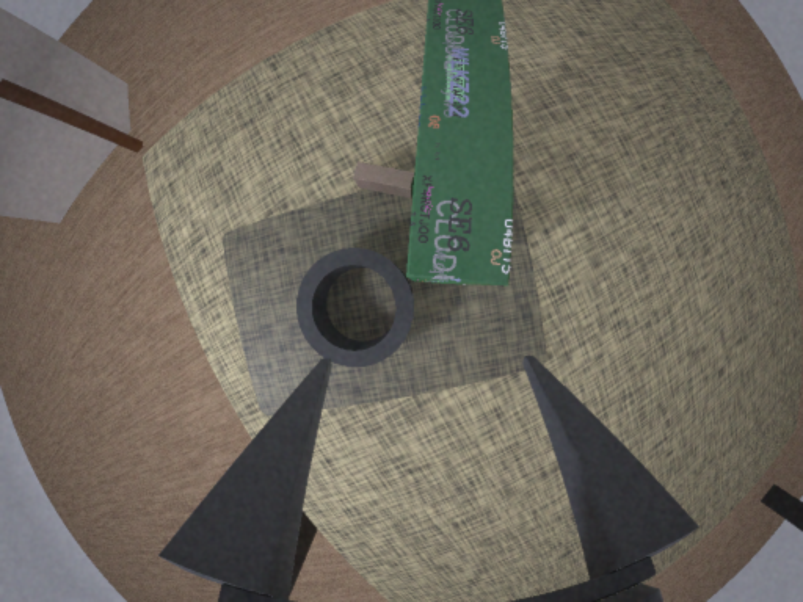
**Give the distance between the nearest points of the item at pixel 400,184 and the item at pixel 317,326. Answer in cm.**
6.5

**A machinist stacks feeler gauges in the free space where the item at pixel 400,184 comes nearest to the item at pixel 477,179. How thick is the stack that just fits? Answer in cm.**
0.7

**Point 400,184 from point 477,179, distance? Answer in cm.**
19.8

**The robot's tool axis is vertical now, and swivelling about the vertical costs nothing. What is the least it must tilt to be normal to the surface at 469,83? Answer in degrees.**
0

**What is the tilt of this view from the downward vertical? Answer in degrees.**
4

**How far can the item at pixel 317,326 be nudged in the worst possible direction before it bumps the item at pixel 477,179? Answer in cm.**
0.5

